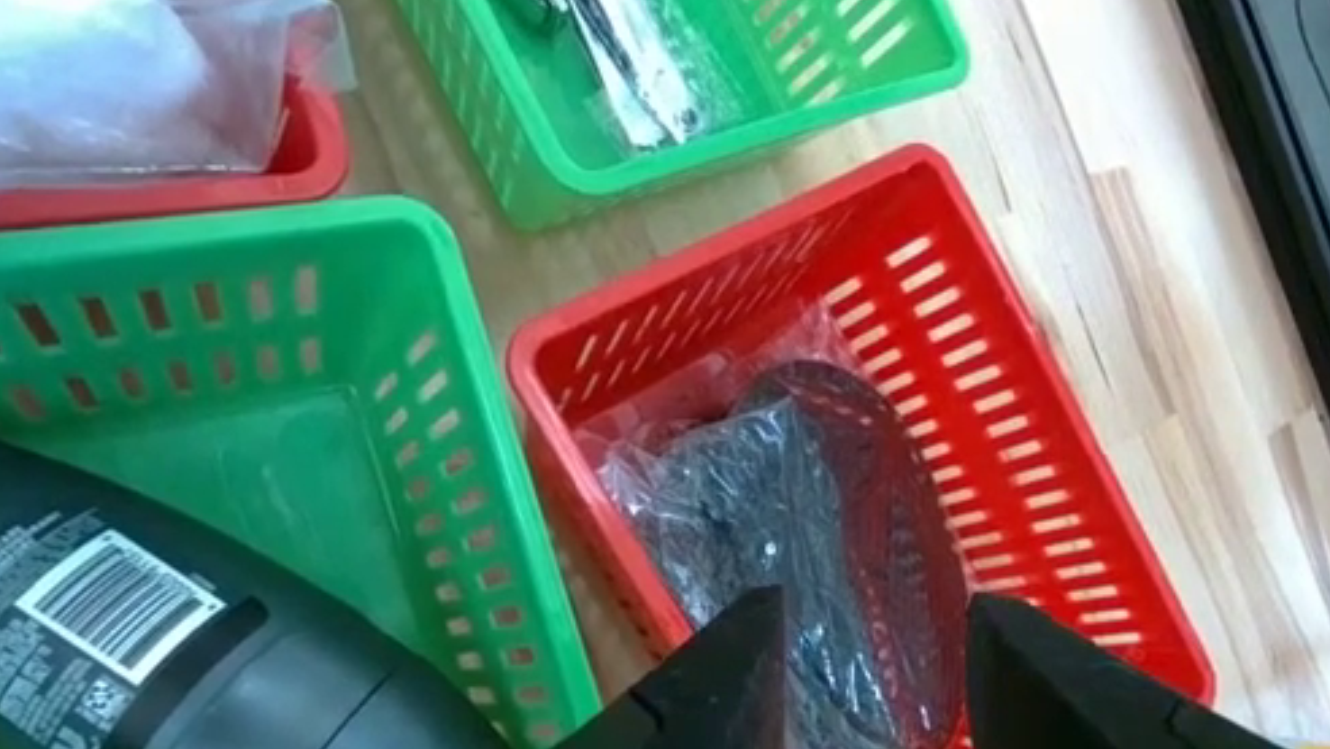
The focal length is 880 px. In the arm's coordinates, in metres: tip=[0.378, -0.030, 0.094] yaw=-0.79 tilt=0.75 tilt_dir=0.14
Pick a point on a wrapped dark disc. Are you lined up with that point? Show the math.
Wrapped dark disc: pixel (806, 531)
Where the gripper would land if lowered vertically: (612, 642)
Error right in the picture ≈ 0.027 m
Error up in the picture ≈ 0.022 m
Picture right, in the arm's axes = (cos(yaw), sin(yaw)) = (cos(-0.79), sin(-0.79)) = (0.704, -0.710)
Picture up, in the arm's axes = (-sin(yaw), cos(yaw)) = (0.710, 0.704)
Move = error right × picture right + error up × picture up = 0.027 × (0.704, -0.710) + 0.022 × (0.710, 0.704) = (0.035, -0.004) m
Target = tip + move = (0.378, -0.030) + (0.035, -0.004) = (0.413, -0.034) m
Distance to move = √(0.035² + (-0.004)²) = 0.035 m
Lined up (within 0.02 m)? 0.035 ≥ 0.02, so no
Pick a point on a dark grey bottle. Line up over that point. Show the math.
Dark grey bottle: pixel (147, 685)
Where the gripper would land if lowered vertically: (612, 642)
Error right in the picture ≈ -0.081 m
Error up in the picture ≈ -0.008 m
Picture right, in the arm's axes = (cos(yaw), sin(yaw)) = (cos(-0.79), sin(-0.79)) = (0.704, -0.710)
Picture up, in the arm's axes = (-sin(yaw), cos(yaw)) = (0.710, 0.704)
Move = error right × picture right + error up × picture up = -0.081 × (0.704, -0.710) + (-0.008) × (0.710, 0.704) = (-0.063, 0.052) m
Target = tip + move = (0.378, -0.030) + (-0.063, 0.052) = (0.315, 0.022) m
Distance to move = √((-0.063)² + 0.052²) = 0.082 m
Lined up before moving (within 0.02 m)? 0.082 ≥ 0.02, so no
